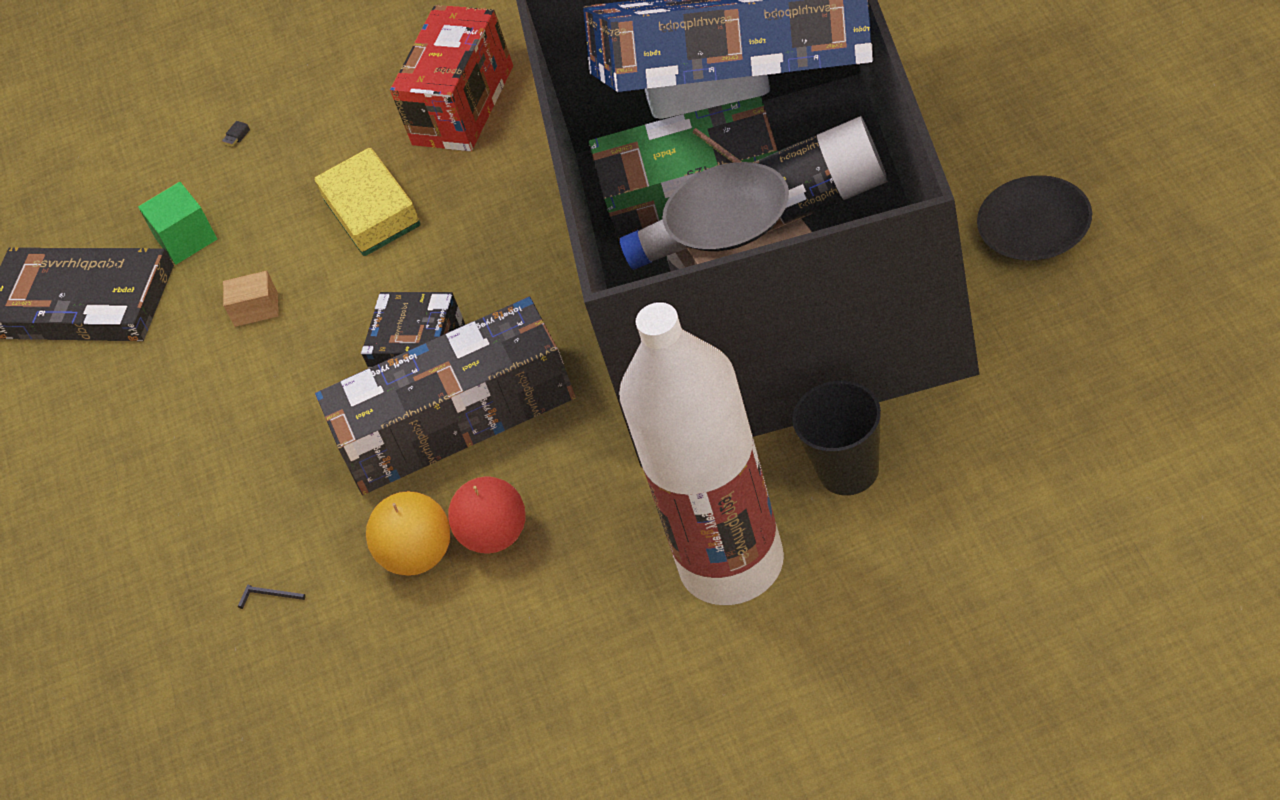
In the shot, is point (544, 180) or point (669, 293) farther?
point (544, 180)

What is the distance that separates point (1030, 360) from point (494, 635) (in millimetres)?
511

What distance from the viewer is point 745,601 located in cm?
186.4

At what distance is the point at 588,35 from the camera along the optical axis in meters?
2.012

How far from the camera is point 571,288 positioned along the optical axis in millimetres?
2117

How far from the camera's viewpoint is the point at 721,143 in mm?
2063

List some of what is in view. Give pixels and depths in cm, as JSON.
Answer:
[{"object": "bottle", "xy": [700, 461], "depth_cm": 171.7}]

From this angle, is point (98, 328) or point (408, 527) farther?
point (98, 328)

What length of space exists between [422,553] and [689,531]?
25.1cm

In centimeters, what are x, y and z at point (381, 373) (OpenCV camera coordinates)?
(-22.5, -2.3, 200.4)

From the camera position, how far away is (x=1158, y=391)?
1910mm

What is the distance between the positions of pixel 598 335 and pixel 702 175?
196 millimetres

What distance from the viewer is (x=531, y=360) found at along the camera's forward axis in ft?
6.489

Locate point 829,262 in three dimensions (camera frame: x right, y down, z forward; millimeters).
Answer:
(150, -109, 1819)

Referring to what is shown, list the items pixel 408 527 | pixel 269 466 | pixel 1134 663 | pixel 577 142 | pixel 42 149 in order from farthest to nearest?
pixel 42 149 → pixel 577 142 → pixel 269 466 → pixel 408 527 → pixel 1134 663

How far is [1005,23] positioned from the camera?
221.6 centimetres

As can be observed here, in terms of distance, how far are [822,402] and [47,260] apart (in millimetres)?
820

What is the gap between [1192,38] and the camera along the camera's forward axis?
215.2 centimetres
